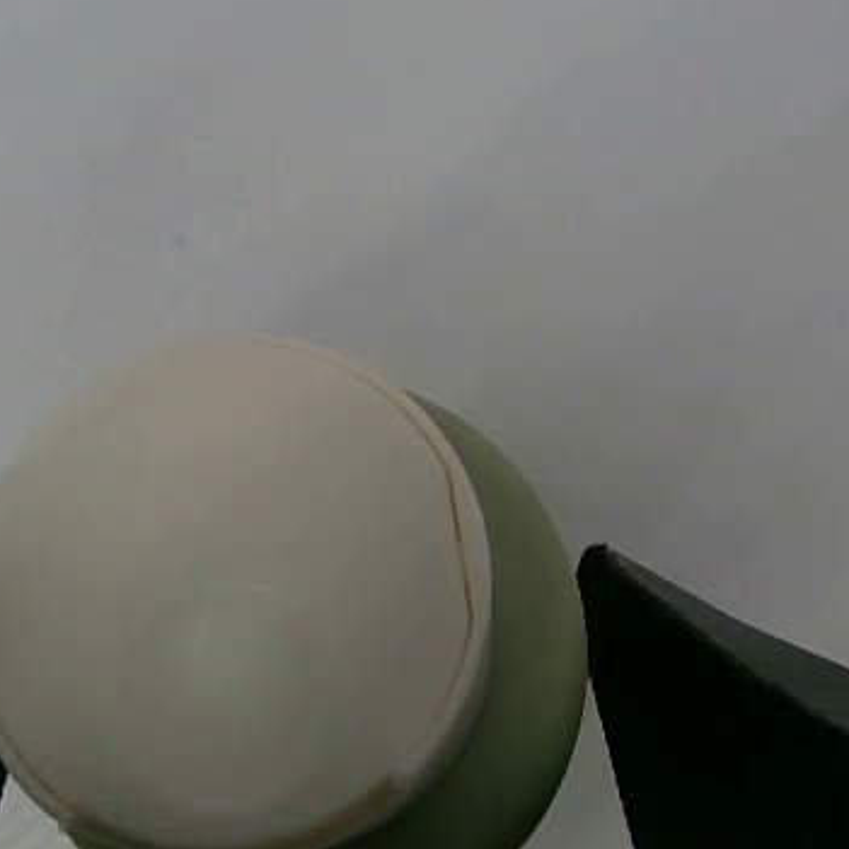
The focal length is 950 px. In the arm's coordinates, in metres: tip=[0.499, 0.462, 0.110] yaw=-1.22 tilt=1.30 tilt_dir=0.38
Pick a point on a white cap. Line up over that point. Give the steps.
White cap: pixel (226, 608)
Going straight down, the gripper lands at: (312, 557)
Offset right in the picture: about 0.001 m
Offset up in the picture: about -0.024 m
Picture right, in the arm's axes = (cos(yaw), sin(yaw)) = (cos(-1.22), sin(-1.22)) = (0.344, -0.939)
Picture up, in the arm's axes = (-sin(yaw), cos(yaw)) = (0.939, 0.344)
Move = offset right * picture right + offset up * picture up = 0.001 * (0.344, -0.939) + (-0.024) * (0.939, 0.344) = (-0.022, -0.009) m
Goal = tip + move = (0.499, 0.462) + (-0.022, -0.009) = (0.477, 0.453) m
Distance to move = sqrt((-0.022)^2 + (-0.009)^2) = 0.024 m
Lined up before the move (within 0.02 m)? 0.024 >= 0.02, so no
